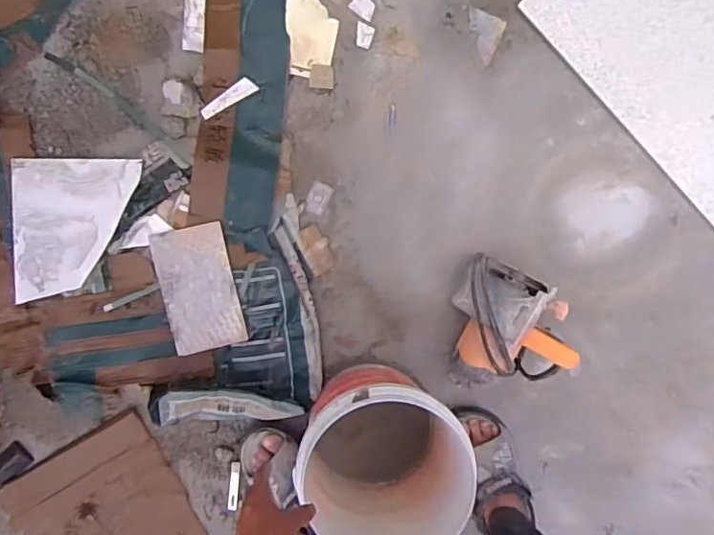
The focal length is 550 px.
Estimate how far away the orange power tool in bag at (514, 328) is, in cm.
97.6
